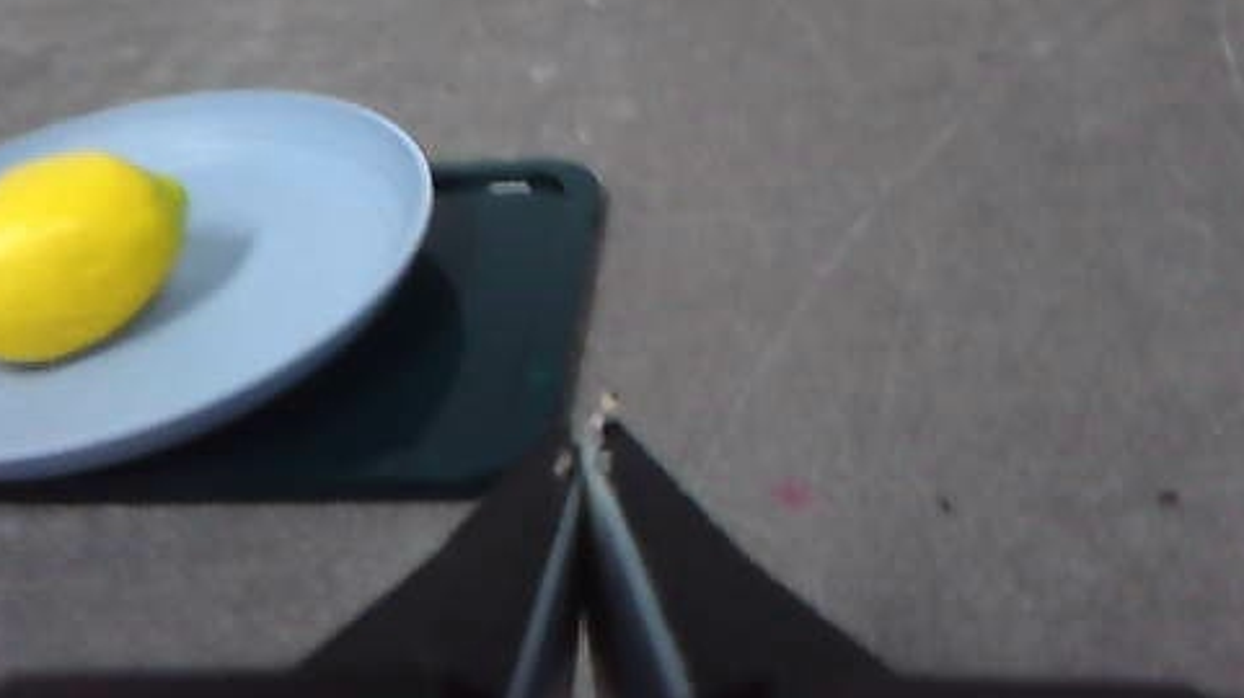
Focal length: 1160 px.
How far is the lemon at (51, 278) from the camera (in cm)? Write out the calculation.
Physical size ≈ 6.2 cm
Opposite edges: (51, 156), (51, 360)
Size in pixels = 360 - 156 = 204 px
Distance from the camera = focal length × physical size / size in pixels = 1160 × 6.2 / 204 = 35.3 cm
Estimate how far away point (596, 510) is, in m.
0.111
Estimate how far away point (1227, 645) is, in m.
0.251
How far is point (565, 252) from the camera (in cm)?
38.9
